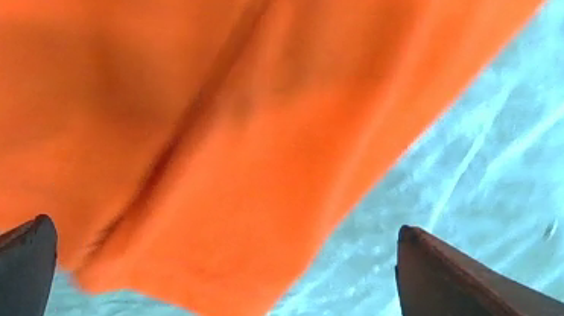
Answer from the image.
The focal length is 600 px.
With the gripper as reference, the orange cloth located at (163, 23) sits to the left.
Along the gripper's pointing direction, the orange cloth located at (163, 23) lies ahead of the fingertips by 61 millimetres.
